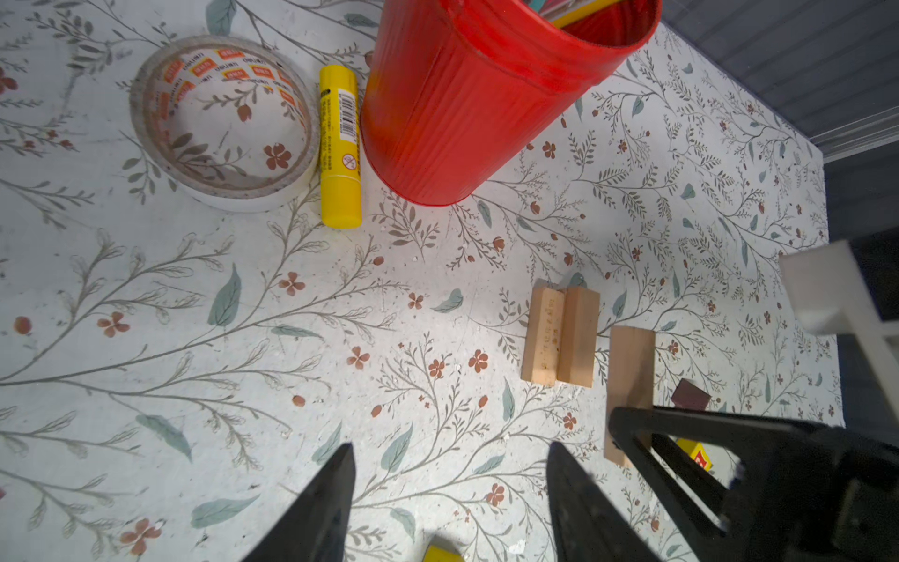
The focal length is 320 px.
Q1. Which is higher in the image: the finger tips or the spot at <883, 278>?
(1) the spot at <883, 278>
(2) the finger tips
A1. 1

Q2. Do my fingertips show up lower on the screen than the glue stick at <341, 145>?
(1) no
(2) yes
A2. 2

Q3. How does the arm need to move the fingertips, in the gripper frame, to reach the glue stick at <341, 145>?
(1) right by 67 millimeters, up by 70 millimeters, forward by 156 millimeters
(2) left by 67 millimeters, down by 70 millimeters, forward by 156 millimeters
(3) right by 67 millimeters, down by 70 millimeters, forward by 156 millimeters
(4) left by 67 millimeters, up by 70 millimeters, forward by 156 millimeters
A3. 4

